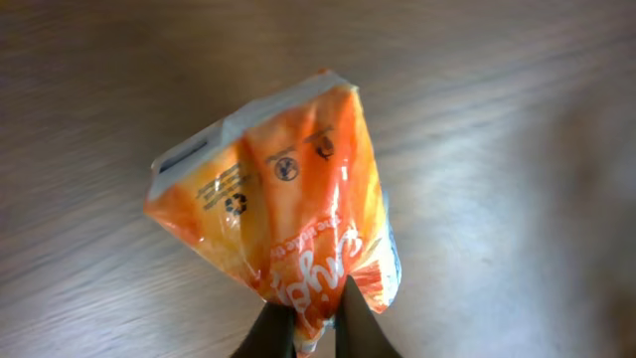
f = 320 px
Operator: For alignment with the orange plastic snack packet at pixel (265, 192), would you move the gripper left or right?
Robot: Left
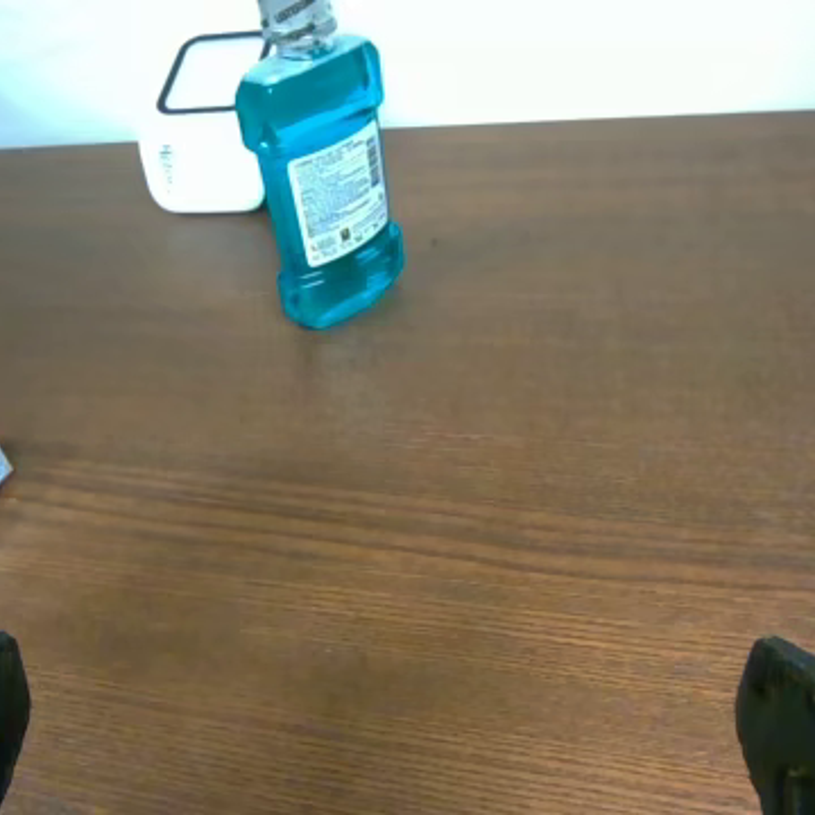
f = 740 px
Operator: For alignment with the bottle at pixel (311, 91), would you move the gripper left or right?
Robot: Left
